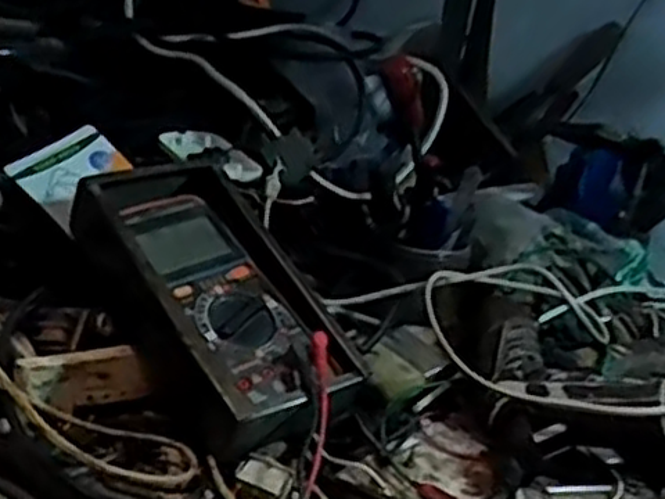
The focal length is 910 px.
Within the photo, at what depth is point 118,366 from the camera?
580mm

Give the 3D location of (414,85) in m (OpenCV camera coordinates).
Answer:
(0.082, -0.164, 0.913)

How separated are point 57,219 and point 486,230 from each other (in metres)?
0.36

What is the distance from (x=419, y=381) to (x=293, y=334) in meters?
0.11

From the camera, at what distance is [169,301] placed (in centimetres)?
55.1

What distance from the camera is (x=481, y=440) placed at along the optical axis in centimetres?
59.9

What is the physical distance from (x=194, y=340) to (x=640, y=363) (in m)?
0.31

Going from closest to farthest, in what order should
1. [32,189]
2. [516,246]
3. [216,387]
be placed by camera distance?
[216,387] < [32,189] < [516,246]

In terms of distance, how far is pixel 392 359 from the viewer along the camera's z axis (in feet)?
2.16

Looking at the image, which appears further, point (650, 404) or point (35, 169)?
point (35, 169)

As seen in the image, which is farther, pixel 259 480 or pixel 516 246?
pixel 516 246

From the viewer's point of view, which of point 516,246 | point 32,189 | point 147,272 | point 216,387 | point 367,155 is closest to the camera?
point 216,387

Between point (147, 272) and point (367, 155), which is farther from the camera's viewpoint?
point (367, 155)

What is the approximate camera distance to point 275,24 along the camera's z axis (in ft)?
3.23

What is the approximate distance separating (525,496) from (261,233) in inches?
9.58

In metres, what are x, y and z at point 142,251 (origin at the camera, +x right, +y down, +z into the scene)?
(-0.122, 0.001, 0.577)

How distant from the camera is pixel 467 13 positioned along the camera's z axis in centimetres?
90.3

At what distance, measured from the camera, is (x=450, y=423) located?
613 millimetres

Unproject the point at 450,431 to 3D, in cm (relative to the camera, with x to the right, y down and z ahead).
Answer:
(7.7, 11.9, 59.6)

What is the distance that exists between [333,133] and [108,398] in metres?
0.40

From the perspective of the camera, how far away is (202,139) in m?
0.85

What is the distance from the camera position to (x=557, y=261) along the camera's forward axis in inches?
30.68

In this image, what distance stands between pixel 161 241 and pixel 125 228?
1.12 inches
